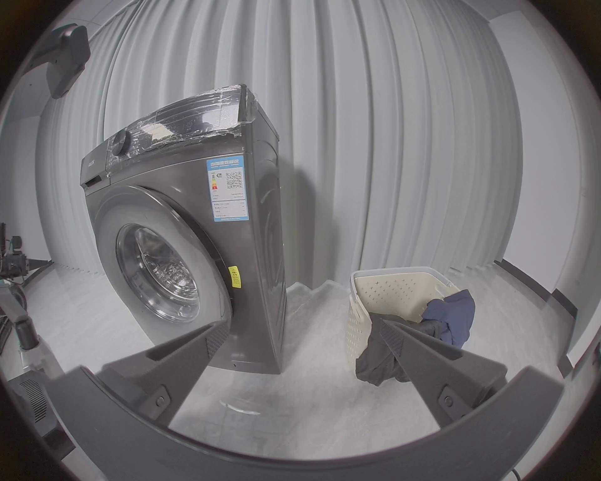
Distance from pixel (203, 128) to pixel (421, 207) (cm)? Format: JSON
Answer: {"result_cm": 105.2}
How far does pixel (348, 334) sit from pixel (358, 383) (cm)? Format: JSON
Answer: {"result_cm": 19.6}
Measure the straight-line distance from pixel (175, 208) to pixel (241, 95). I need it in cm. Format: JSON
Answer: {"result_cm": 23.7}
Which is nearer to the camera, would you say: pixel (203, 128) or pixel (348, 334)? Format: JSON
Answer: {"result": "pixel (203, 128)"}
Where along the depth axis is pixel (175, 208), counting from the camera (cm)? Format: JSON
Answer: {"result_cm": 26.8}
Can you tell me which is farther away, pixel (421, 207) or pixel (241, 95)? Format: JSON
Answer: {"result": "pixel (421, 207)"}
